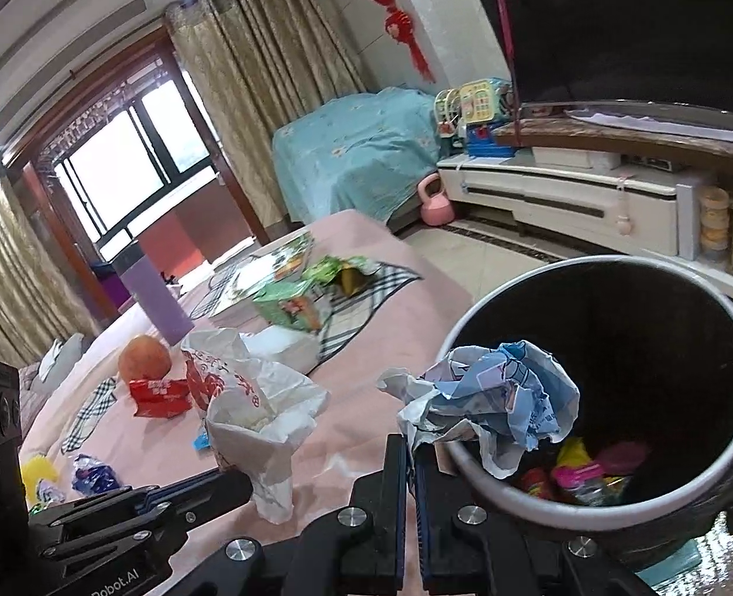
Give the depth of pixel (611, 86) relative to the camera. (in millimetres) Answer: 795
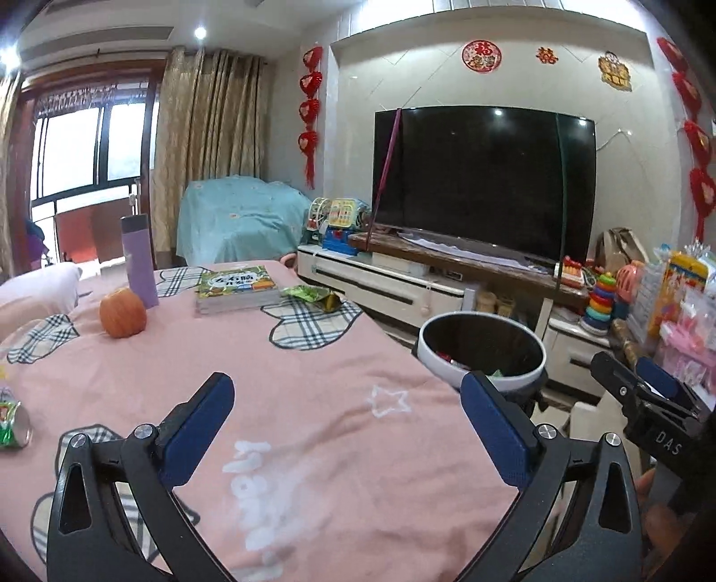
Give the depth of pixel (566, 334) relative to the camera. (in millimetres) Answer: 823
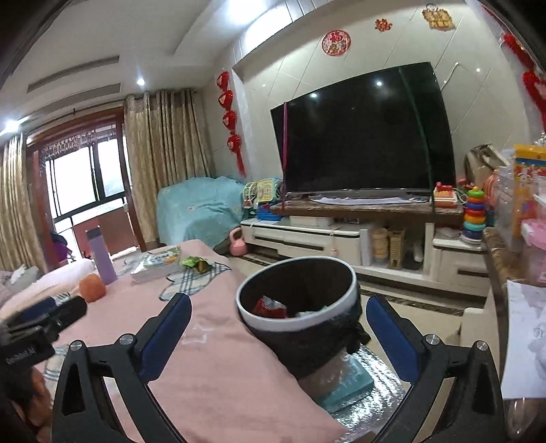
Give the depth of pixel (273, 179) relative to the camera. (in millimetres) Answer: 1677
